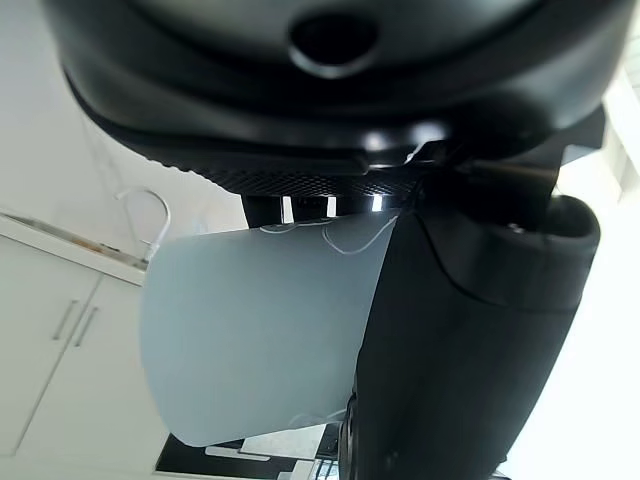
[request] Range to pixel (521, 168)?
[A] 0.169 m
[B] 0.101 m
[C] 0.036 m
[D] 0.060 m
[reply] D
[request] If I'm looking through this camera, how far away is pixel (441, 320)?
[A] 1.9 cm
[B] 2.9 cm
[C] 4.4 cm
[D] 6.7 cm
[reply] D
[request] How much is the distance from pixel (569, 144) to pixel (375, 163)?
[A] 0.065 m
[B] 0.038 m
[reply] B
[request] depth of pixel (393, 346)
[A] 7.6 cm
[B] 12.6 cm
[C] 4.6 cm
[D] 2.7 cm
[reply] A
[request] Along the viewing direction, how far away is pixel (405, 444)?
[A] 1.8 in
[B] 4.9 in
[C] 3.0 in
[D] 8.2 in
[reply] C
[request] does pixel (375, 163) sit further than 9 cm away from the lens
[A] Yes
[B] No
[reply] B
